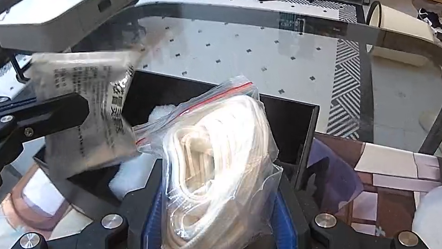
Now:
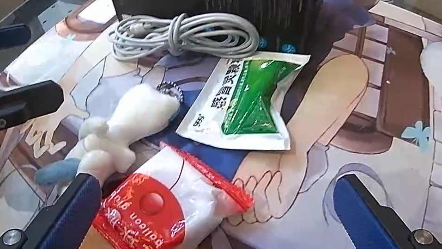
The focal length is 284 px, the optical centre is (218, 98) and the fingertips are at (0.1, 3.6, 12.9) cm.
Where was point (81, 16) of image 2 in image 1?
[27, 196]
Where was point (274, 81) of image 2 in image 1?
out of view
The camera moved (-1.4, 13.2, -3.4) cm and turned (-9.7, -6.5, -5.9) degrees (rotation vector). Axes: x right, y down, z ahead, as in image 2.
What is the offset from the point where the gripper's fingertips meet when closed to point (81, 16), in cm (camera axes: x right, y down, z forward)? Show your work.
In image 1: (27, 196)
Lens distortion: too large to triangulate
Depth by eye ≈ 29.1 cm
Right of the camera ≈ -15.7 cm
Down from the camera ≈ -9.4 cm
From the fingertips = (right, down, depth) − fingertips = (-15.7, -9.4, 29.1) − (0.1, 3.6, 12.9) = (-15.8, -13.0, 16.2) cm
Is that point where the fingertips would close? no
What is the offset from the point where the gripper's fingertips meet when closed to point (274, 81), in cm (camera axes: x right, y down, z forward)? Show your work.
In image 1: out of view, so can't triangulate
Depth by eye ≈ 18.0 cm
Right of the camera = (x − centre x) × depth / focal length = (274 − 218) × 18.0 / 284 = 3.5 cm
Down from the camera = (y − centre y) × depth / focal length = (81 − 98) × 18.0 / 284 = -1.1 cm
From the fingertips = (right, down, depth) − fingertips = (3.5, -1.1, 18.0) − (0.1, 3.6, 12.9) = (3.4, -4.7, 5.1) cm
Is that point where the fingertips would close? no
